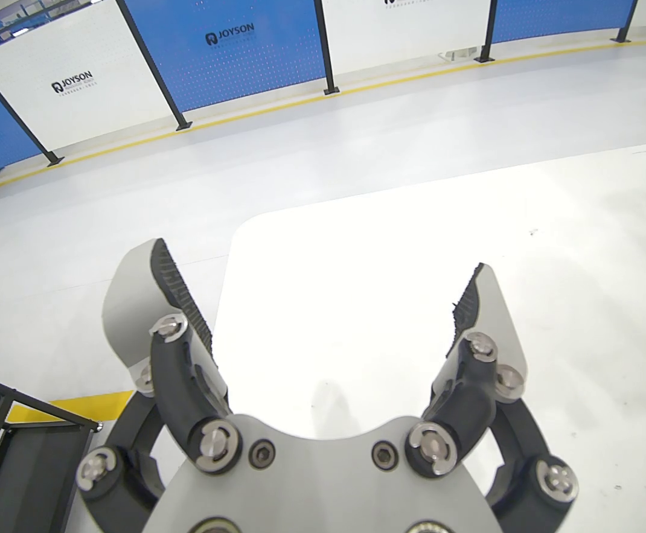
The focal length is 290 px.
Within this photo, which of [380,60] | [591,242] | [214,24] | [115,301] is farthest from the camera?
[380,60]

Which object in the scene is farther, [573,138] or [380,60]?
[380,60]

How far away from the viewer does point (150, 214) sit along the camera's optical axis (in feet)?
5.920

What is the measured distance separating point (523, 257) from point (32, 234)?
2.765 metres

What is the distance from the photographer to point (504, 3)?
219.4 cm

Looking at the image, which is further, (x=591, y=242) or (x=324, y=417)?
(x=591, y=242)

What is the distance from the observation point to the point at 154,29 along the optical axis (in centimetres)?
211.1

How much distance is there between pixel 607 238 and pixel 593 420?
216 millimetres

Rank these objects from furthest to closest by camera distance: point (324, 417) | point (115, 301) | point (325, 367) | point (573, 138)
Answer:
point (573, 138) → point (325, 367) → point (324, 417) → point (115, 301)

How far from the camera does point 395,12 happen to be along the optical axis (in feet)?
7.331

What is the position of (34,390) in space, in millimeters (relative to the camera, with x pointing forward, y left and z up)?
(1130, 1203, -518)

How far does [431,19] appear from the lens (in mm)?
2282

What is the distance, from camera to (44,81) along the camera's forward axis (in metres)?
2.141

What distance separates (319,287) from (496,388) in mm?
263

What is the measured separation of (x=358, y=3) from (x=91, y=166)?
2.689 meters

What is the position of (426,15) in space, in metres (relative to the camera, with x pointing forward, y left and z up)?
(2.267, -0.883, 2.131)

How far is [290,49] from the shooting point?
2.386 m

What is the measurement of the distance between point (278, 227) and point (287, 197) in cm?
131.9

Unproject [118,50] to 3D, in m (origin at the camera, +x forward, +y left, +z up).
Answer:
(2.134, 1.667, 1.749)

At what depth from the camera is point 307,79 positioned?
258.5cm

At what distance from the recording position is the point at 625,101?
174.5cm

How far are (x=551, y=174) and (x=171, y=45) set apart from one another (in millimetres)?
2948
